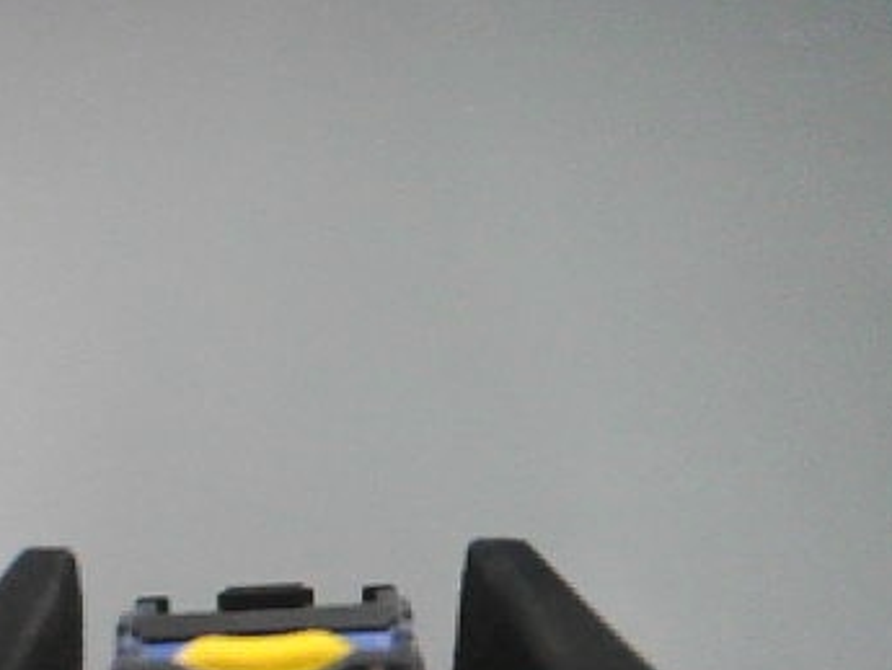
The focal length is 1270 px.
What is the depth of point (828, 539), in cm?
141.9
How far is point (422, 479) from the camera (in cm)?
154.9
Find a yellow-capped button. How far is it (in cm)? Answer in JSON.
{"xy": [298, 653], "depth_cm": 11.7}
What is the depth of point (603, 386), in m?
1.65
